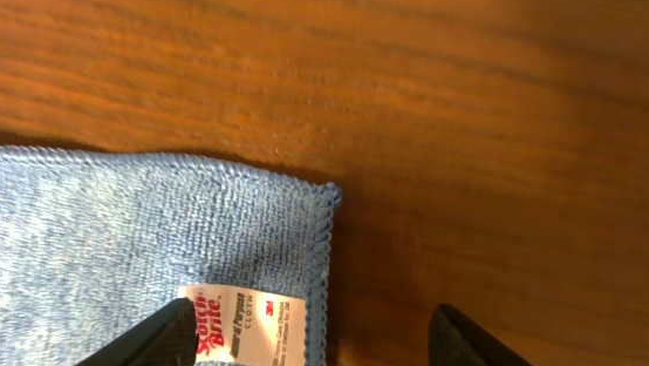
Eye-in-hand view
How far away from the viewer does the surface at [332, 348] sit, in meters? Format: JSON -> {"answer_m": 0.105}
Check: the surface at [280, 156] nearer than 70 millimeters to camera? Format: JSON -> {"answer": false}
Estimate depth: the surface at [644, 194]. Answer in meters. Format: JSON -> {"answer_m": 0.101}
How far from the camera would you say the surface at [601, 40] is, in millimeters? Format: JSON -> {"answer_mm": 106}
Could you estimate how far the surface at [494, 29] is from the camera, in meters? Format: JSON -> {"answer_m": 0.110}
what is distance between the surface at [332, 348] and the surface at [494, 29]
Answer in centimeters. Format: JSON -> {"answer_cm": 10.1}
